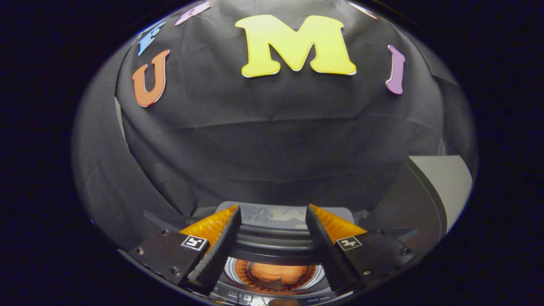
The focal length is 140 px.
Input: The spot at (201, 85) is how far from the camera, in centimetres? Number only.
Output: 36.6
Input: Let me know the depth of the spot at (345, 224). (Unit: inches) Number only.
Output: 3.8
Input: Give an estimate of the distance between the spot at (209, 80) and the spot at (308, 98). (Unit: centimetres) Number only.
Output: 34.2
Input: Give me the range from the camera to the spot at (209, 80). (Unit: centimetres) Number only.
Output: 35.6
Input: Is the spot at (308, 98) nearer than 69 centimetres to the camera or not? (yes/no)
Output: yes
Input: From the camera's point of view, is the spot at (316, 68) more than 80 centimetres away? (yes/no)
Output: no
